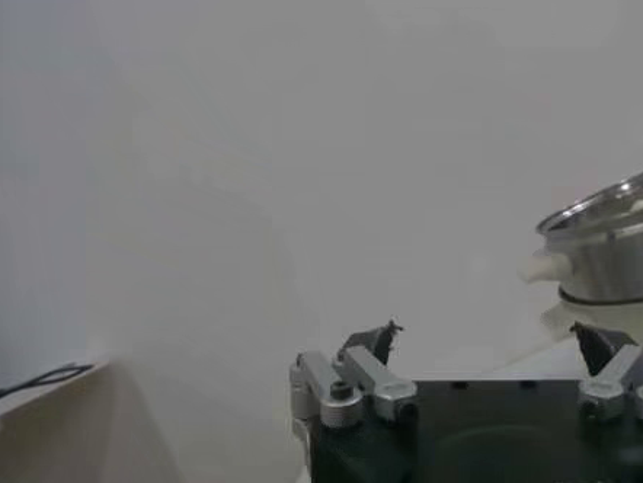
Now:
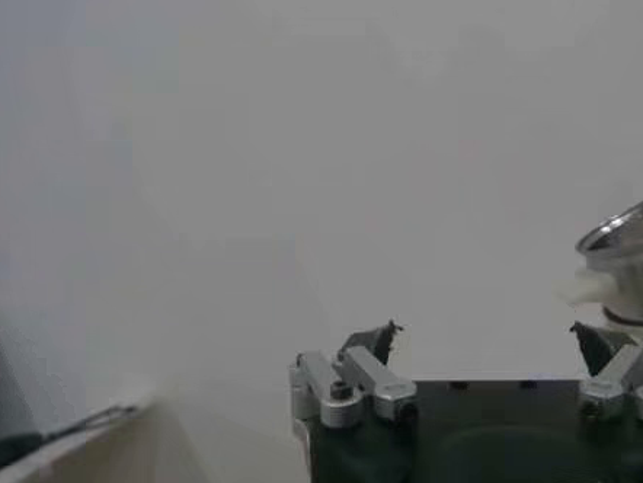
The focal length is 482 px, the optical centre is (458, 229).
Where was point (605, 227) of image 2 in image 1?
[567, 211]
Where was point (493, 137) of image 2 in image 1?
[467, 116]
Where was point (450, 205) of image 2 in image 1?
[420, 181]
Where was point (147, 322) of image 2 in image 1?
[107, 281]
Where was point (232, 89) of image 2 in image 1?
[204, 49]
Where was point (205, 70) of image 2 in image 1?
[177, 27]
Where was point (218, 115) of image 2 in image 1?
[189, 75]
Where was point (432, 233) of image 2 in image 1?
[401, 208]
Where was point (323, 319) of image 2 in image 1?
[288, 287]
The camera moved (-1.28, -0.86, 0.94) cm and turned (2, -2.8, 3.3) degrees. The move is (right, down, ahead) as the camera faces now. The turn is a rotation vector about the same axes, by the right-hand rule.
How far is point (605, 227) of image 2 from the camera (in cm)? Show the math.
In image 1: (567, 211)
Lens distortion: small
With the camera's turn undone = (567, 211) rotated by (-2, 2.8, -3.3) degrees = (591, 221)
Shift in x = 591 − 605 = -14 px
Pixels from centre = 591 − 458 = 133 px
Depth = (focal length × move right − pixels from centre × move ahead) / shift = (482 × (-1.28) − 133 × 0.94) / (-14) = (-616.96 − 125.02) / (-14) = -741.98 / (-14) = 53.0 cm
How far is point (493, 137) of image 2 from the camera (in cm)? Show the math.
In image 1: (467, 116)
Lens distortion: small
With the camera's turn undone = (467, 116) rotated by (-2, 2.8, -3.3) degrees = (484, 132)
Shift in x = 484 − 493 = -9 px, too small to triangulate
Depth ≈ 72.6 cm
